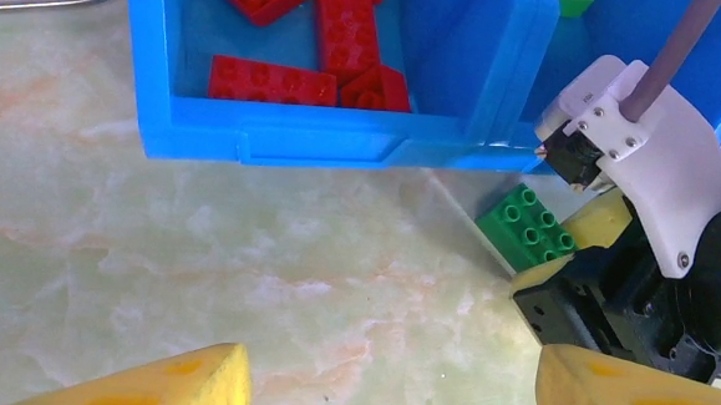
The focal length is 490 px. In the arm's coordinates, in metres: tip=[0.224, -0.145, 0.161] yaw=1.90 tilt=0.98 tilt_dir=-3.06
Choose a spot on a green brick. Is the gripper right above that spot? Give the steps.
Green brick: pixel (521, 228)
Spot straight below the gripper: (283, 375)
Gap right in the image: about 0.120 m
Gap up in the image: about 0.079 m
Image right, in the arm's axes = (cos(yaw), sin(yaw)) = (cos(1.90), sin(1.90)) = (-0.323, 0.946)
Image up, in the arm's axes = (-sin(yaw), cos(yaw)) = (-0.946, -0.323)
Move = gap right * image right + gap up * image up = 0.120 * (-0.323, 0.946) + 0.079 * (-0.946, -0.323) = (-0.113, 0.088) m
Goal = tip + move = (0.224, -0.145) + (-0.113, 0.088) = (0.111, -0.057) m
Length of the move = sqrt((-0.113)^2 + 0.088^2) = 0.143 m
Lined up (within 0.02 m)? 0.143 >= 0.02, so no
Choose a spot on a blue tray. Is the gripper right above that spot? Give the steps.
Blue tray: pixel (482, 47)
Spot straight below the gripper: (283, 375)
Gap right in the image: about 0.062 m
Gap up in the image: about 0.135 m
Image right, in the arm's axes = (cos(yaw), sin(yaw)) = (cos(1.90), sin(1.90)) = (-0.323, 0.946)
Image up, in the arm's axes = (-sin(yaw), cos(yaw)) = (-0.946, -0.323)
Move = gap right * image right + gap up * image up = 0.062 * (-0.323, 0.946) + 0.135 * (-0.946, -0.323) = (-0.148, 0.015) m
Goal = tip + move = (0.224, -0.145) + (-0.148, 0.015) = (0.076, -0.130) m
Length of the move = sqrt((-0.148)^2 + 0.015^2) = 0.149 m
Lined up (within 0.02 m)? 0.149 >= 0.02, so no
